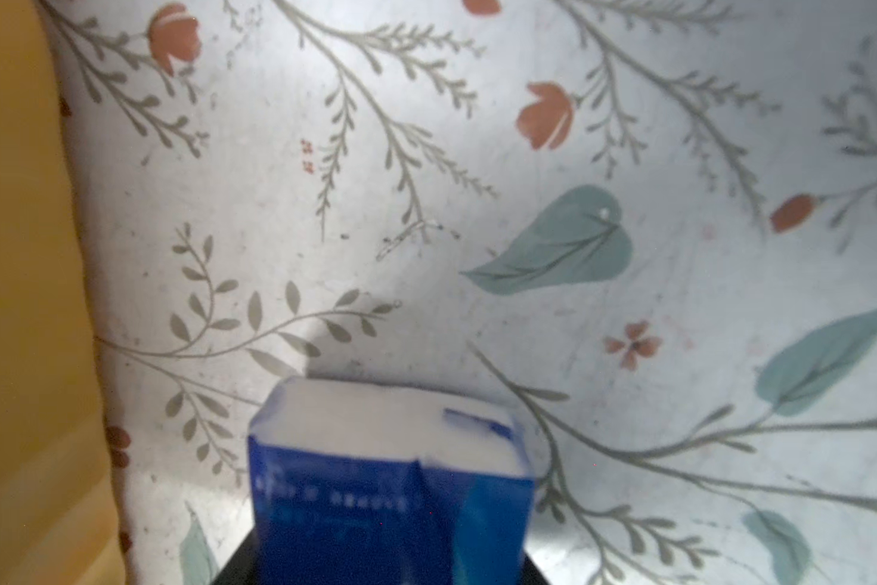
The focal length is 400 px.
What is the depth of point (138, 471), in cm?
10.6
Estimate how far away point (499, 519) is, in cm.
6.9
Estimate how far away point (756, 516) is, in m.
0.097
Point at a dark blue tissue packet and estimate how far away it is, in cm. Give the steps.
Location: (387, 500)
Opposite edges: (254, 524), (526, 524)
Apparent size = 526 - 254 = 272 px
Physical size ~ 4.6 cm
Distance = focal length * physical size / apparent size = 400 * 4.6 / 272 = 6.8 cm
